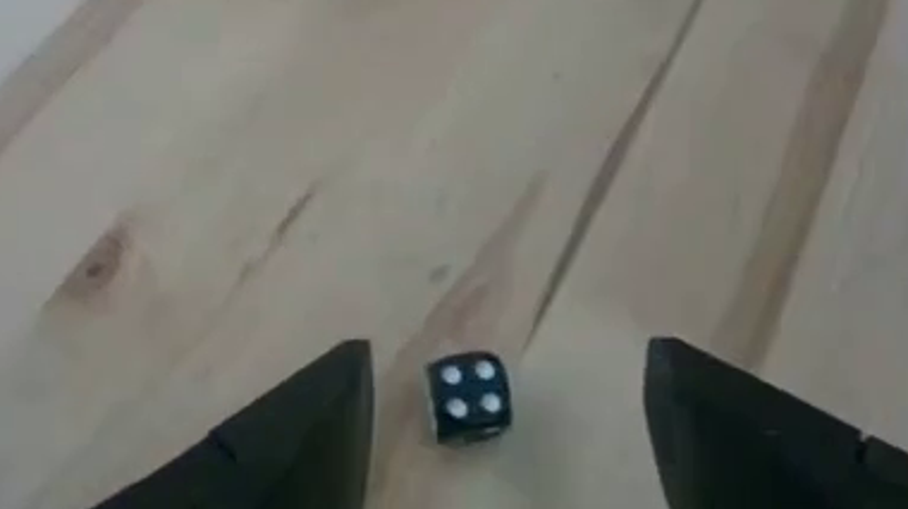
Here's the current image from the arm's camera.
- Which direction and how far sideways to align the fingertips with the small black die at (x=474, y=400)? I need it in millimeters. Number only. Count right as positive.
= -5
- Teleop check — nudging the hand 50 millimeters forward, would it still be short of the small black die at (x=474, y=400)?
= No
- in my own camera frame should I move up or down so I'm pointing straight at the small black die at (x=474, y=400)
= down
